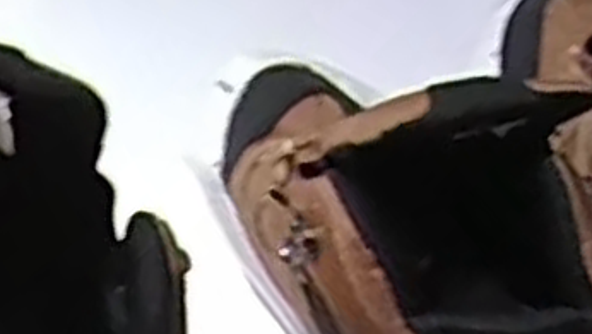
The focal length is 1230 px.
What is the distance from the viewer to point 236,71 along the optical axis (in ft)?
2.091

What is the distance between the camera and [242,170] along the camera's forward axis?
58.4cm

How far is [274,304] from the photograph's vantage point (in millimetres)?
566

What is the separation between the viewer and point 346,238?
0.450 metres

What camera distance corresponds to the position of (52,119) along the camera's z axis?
1.303 feet

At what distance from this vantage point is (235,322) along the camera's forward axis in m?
0.557

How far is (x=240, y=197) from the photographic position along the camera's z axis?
1.915 ft

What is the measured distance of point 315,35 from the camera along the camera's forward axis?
98.4 cm

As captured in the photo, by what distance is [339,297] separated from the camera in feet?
1.526
